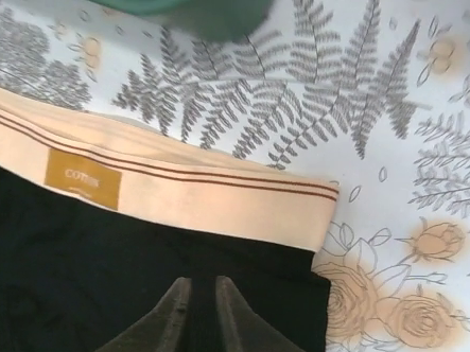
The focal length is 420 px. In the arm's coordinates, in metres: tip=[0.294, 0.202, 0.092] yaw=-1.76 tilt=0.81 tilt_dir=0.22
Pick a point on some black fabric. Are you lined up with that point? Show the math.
Black fabric: at (2, 265)
Spot straight below the gripper: (261, 250)
Error right in the image ≈ -0.182 m
Error up in the image ≈ -0.023 m
Image right, in the arm's axes = (cos(yaw), sin(yaw)) = (cos(-1.76), sin(-1.76)) = (-0.188, -0.982)
Image up, in the arm's axes = (-sin(yaw), cos(yaw)) = (0.982, -0.188)
Move = error right · image right + error up · image up = -0.182 · (-0.188, -0.982) + (-0.023) · (0.982, -0.188) = (0.012, 0.183) m
Target = tip + move = (0.294, 0.202) + (0.012, 0.183) = (0.306, 0.385) m
Length of the move = √(0.012² + 0.183²) = 0.183 m
Lined up (within 0.02 m)? 0.183 ≥ 0.02, so no
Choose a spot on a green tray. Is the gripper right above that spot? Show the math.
Green tray: at (218, 6)
Spot straight below the gripper: (261, 250)
Error right in the image ≈ -0.002 m
Error up in the image ≈ 0.101 m
Image right, in the arm's axes = (cos(yaw), sin(yaw)) = (cos(-1.76), sin(-1.76)) = (-0.188, -0.982)
Image up, in the arm's axes = (-sin(yaw), cos(yaw)) = (0.982, -0.188)
Move = error right · image right + error up · image up = -0.002 · (-0.188, -0.982) + 0.101 · (0.982, -0.188) = (0.100, -0.017) m
Target = tip + move = (0.294, 0.202) + (0.100, -0.017) = (0.394, 0.185) m
Length of the move = √(0.100² + (-0.017)²) = 0.101 m
Lined up (within 0.02 m)? 0.101 ≥ 0.02, so no
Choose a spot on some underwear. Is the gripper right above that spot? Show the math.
Underwear: at (45, 223)
Spot straight below the gripper: (261, 250)
Error right in the image ≈ -0.141 m
Error up in the image ≈ 0.009 m
Image right, in the arm's axes = (cos(yaw), sin(yaw)) = (cos(-1.76), sin(-1.76)) = (-0.188, -0.982)
Image up, in the arm's axes = (-sin(yaw), cos(yaw)) = (0.982, -0.188)
Move = error right · image right + error up · image up = -0.141 · (-0.188, -0.982) + 0.009 · (0.982, -0.188) = (0.035, 0.137) m
Target = tip + move = (0.294, 0.202) + (0.035, 0.137) = (0.329, 0.339) m
Length of the move = √(0.035² + 0.137²) = 0.141 m
Lined up (within 0.02 m)? 0.141 ≥ 0.02, so no
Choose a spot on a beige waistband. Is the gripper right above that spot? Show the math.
Beige waistband: at (118, 165)
Spot straight below the gripper: (261, 250)
Error right in the image ≈ -0.085 m
Error up in the image ≈ 0.045 m
Image right, in the arm's axes = (cos(yaw), sin(yaw)) = (cos(-1.76), sin(-1.76)) = (-0.188, -0.982)
Image up, in the arm's axes = (-sin(yaw), cos(yaw)) = (0.982, -0.188)
Move = error right · image right + error up · image up = -0.085 · (-0.188, -0.982) + 0.045 · (0.982, -0.188) = (0.060, 0.075) m
Target = tip + move = (0.294, 0.202) + (0.060, 0.075) = (0.354, 0.277) m
Length of the move = √(0.060² + 0.075²) = 0.096 m
Lined up (within 0.02 m)? 0.096 ≥ 0.02, so no
